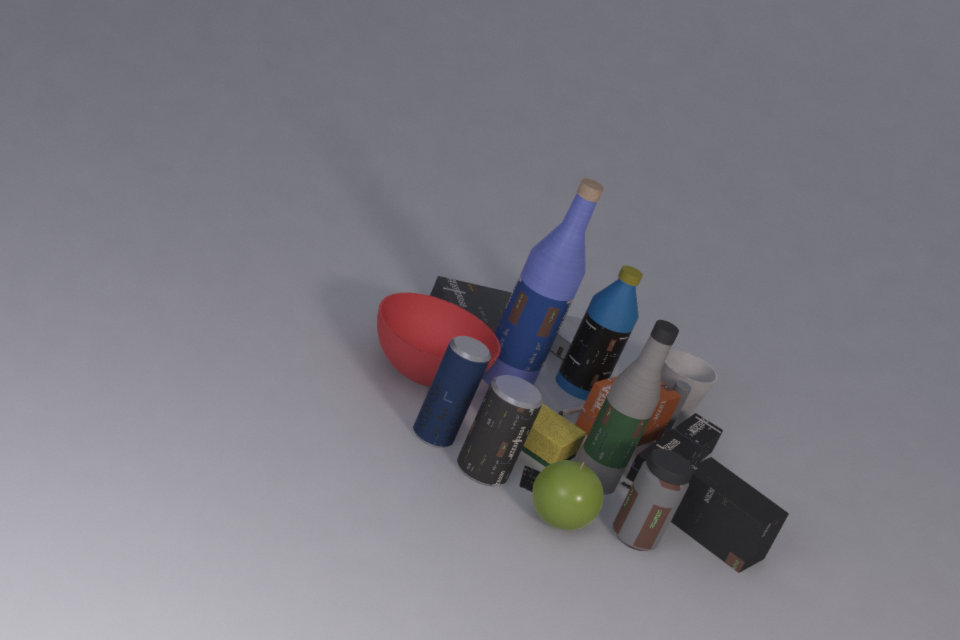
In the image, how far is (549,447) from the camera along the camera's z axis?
2.389 m

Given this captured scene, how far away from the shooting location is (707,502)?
2362mm

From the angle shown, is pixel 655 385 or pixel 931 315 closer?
pixel 655 385

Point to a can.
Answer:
(451, 391)

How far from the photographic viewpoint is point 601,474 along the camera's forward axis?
93.66 inches

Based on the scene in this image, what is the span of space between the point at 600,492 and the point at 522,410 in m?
0.133

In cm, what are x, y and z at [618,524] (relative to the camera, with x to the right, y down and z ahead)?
(16.5, 24.4, 230.8)

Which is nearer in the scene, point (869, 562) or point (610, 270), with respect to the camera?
point (869, 562)

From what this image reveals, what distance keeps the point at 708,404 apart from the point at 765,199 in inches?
36.44

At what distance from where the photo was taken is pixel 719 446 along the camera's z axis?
2627mm

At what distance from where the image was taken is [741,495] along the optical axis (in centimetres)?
236.7

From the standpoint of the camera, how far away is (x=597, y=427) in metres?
2.369

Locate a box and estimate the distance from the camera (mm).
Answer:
(728, 516), 2348 mm

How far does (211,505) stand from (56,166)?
0.736 meters

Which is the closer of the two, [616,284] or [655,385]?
[655,385]

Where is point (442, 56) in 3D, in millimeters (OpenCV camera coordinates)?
(-69, -487, 3573)

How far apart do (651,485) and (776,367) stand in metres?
0.714

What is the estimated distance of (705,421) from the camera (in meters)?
2.588

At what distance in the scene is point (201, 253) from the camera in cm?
254.5
